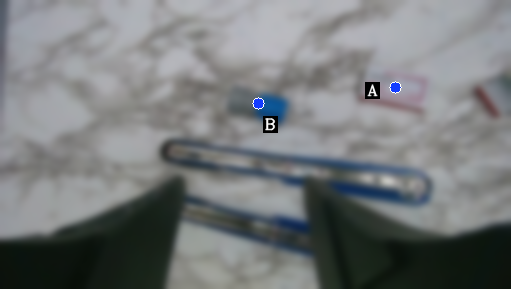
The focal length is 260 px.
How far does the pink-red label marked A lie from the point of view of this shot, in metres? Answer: 0.282
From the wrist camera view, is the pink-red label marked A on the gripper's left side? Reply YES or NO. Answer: NO
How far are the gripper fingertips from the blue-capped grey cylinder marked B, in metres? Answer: 0.151
